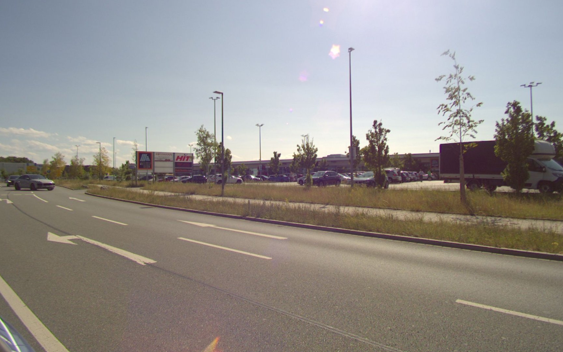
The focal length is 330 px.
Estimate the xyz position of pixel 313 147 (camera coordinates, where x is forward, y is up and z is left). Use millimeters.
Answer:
(27237, 2335, -2646)

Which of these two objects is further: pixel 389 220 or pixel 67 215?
pixel 67 215

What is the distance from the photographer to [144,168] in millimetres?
42460

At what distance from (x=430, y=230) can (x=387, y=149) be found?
600 inches

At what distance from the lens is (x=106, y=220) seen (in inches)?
436

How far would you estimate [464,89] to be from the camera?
49.1 feet

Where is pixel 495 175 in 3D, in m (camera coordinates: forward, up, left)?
(21.08, 0.07, -13.33)

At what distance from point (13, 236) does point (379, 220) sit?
33.3 ft

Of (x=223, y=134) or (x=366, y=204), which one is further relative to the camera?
(x=223, y=134)

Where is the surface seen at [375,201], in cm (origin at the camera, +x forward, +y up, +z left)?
(1557, -117, -437)

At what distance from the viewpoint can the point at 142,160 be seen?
4233cm

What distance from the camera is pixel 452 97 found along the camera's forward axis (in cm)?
1453

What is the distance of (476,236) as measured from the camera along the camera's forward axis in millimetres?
8000

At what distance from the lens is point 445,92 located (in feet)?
49.9

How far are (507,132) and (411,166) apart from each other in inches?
2482

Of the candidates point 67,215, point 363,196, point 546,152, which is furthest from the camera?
point 546,152

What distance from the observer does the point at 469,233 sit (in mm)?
8387

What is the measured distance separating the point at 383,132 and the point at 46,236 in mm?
20578

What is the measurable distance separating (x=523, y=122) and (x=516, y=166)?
2377 millimetres

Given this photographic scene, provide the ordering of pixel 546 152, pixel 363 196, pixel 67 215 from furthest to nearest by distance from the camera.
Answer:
pixel 546 152
pixel 363 196
pixel 67 215

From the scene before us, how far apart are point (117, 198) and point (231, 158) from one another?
54.8ft

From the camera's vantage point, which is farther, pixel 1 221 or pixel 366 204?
pixel 366 204

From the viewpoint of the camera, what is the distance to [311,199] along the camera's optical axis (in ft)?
55.5
